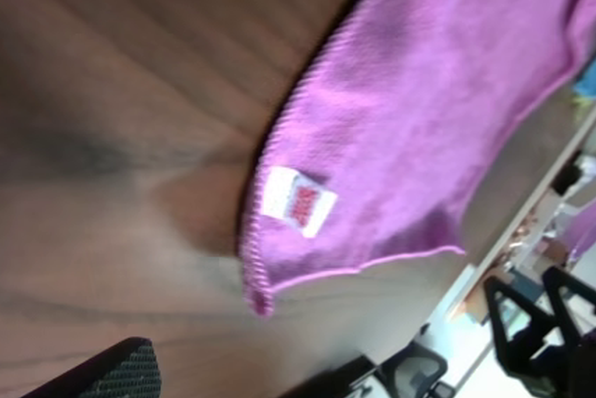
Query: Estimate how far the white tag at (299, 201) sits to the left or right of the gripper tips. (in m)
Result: left by 0.02m
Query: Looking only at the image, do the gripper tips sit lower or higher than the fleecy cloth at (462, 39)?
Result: lower
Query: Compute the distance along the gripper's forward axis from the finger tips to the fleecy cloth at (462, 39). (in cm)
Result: approx. 17cm
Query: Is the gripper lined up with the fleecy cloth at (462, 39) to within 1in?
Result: no
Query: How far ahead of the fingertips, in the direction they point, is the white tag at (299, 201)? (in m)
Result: approx. 0.09m
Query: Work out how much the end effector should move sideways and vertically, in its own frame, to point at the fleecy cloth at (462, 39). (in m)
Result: right by 0.05m, up by 0.04m
